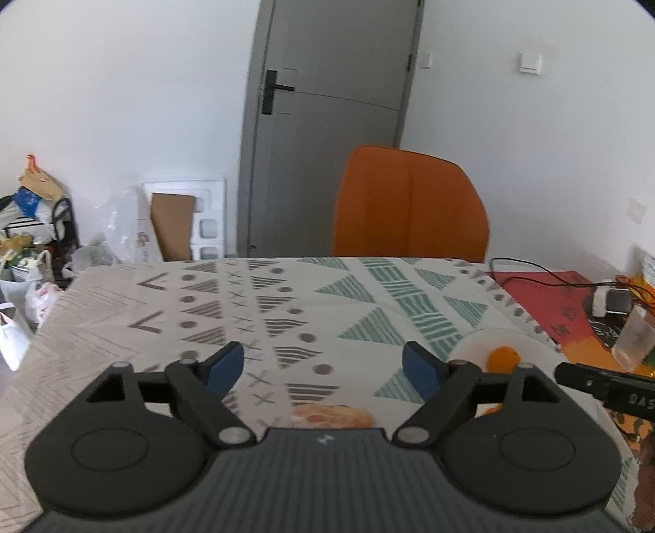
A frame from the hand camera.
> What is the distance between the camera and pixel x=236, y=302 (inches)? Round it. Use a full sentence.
Measured from the camera, pixel x=236, y=302 is 14 in away.
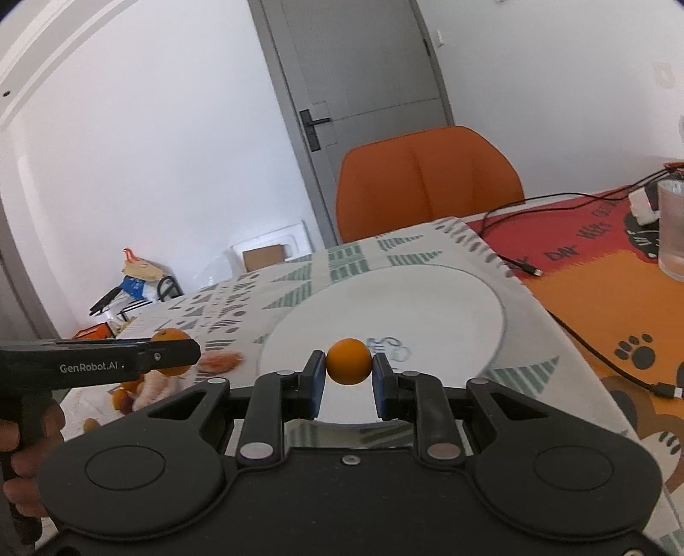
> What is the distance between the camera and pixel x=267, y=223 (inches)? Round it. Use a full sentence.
Measured from the camera, pixel x=267, y=223 is 69 in away.
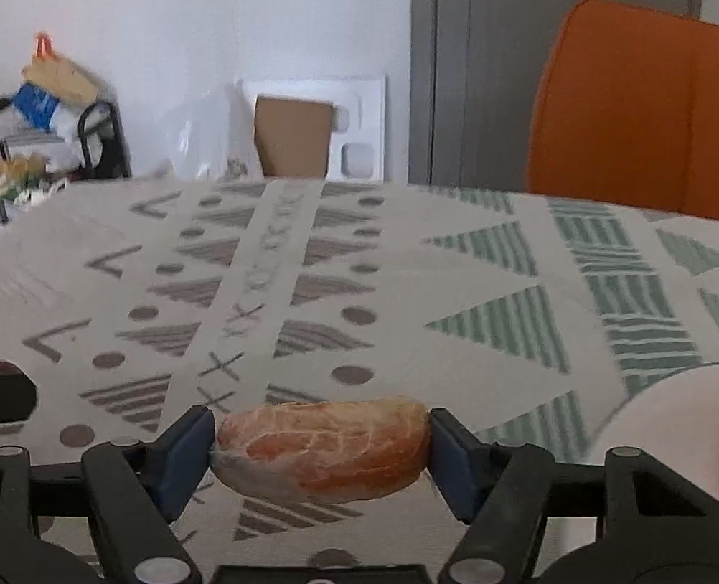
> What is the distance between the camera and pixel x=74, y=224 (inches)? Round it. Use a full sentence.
Measured from the camera, pixel x=74, y=224 is 15 in away.
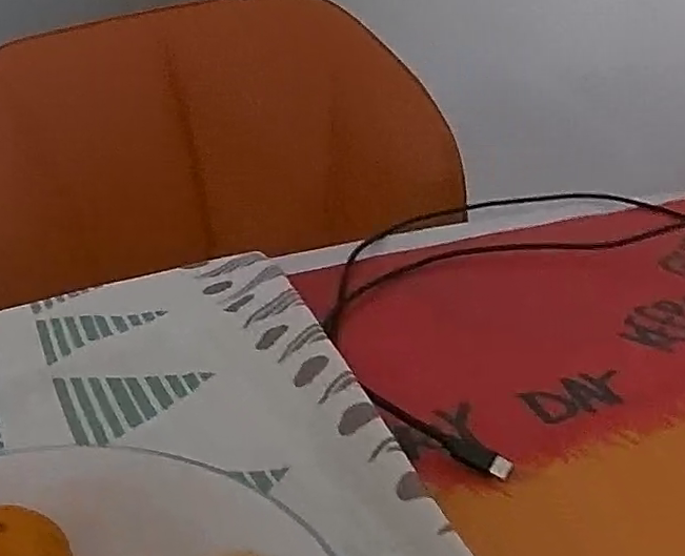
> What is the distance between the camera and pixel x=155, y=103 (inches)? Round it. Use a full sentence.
Measured from the camera, pixel x=155, y=103 is 28 in away.
